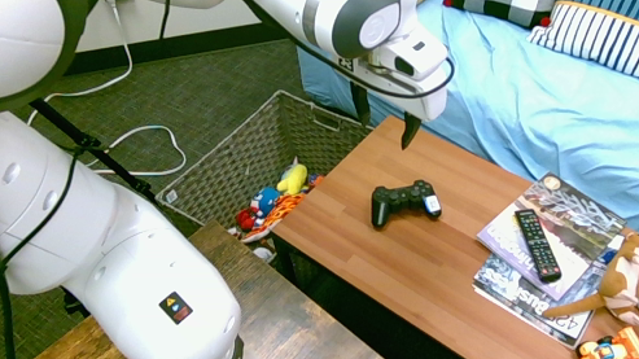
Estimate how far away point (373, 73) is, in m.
0.75
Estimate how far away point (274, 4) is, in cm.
60.5
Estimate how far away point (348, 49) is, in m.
0.58
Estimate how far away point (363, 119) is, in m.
0.85
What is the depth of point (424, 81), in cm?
68.3
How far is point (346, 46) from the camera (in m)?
0.58
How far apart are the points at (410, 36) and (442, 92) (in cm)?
9.1
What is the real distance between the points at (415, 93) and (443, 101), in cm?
4.4
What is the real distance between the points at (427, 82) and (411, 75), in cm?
2.4
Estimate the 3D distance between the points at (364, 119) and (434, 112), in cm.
17.2
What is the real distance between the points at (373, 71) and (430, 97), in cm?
10.6
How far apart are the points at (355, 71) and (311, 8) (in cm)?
21.3
